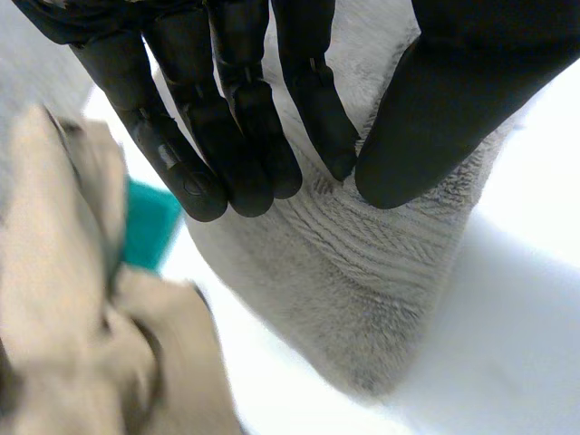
camera to the surface at (457,381) distance pls
[A] 57.4 centimeters [B] 29.0 centimeters [C] 14.6 centimeters [D] 7.4 centimeters
C
The surface at (57,130) farther than the surface at (159,372) by?
[A] 12.5 centimeters [B] 6.9 centimeters
B
From this vantage point, how far off is the surface at (458,323)?
[A] 15.4 centimeters [B] 26.2 centimeters
A
How far do you reckon the surface at (159,372) is from the surface at (135,151)?
[A] 23.5 centimeters [B] 15.0 centimeters [C] 9.6 centimeters [D] 6.2 centimeters
A
